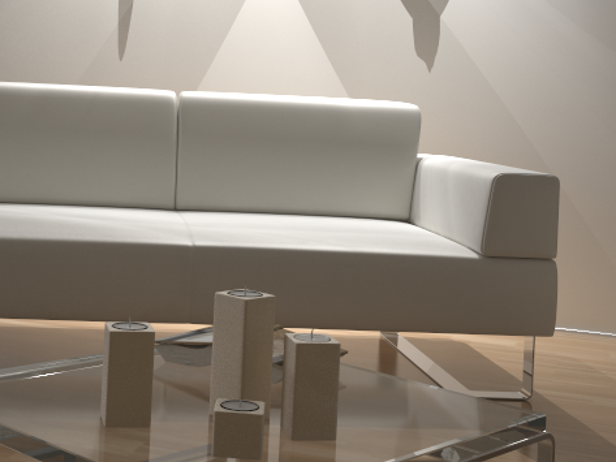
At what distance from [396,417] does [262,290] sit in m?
0.95

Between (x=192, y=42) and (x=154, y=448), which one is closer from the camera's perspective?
(x=154, y=448)

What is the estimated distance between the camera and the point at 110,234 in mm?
2696

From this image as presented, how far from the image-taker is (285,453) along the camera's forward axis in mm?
1594

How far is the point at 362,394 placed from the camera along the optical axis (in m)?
1.94

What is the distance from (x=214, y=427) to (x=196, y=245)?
118 centimetres

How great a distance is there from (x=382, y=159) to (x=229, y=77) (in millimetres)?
1038

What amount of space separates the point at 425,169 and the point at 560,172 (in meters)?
0.81

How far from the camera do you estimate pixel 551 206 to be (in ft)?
9.30

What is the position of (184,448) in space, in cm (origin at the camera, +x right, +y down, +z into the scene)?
(-17, 29, 158)

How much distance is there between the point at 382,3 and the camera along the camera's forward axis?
406 cm

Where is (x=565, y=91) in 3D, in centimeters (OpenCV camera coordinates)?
(86, -48, 393)

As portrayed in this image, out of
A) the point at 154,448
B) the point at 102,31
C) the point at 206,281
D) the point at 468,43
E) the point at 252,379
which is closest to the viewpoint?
the point at 154,448

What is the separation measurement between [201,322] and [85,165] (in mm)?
744

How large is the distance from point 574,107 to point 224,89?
124 centimetres

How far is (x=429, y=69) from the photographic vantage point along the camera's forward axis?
404 cm

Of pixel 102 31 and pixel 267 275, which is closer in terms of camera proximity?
pixel 267 275

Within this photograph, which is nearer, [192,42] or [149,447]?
[149,447]

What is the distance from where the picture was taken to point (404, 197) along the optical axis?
340 cm

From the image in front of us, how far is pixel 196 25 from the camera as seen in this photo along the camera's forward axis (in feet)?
13.9

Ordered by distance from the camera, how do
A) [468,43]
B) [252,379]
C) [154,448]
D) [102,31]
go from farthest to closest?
[102,31] > [468,43] > [252,379] > [154,448]

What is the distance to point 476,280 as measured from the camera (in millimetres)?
2820

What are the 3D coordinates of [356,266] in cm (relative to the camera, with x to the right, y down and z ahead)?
(11, 8, 276)
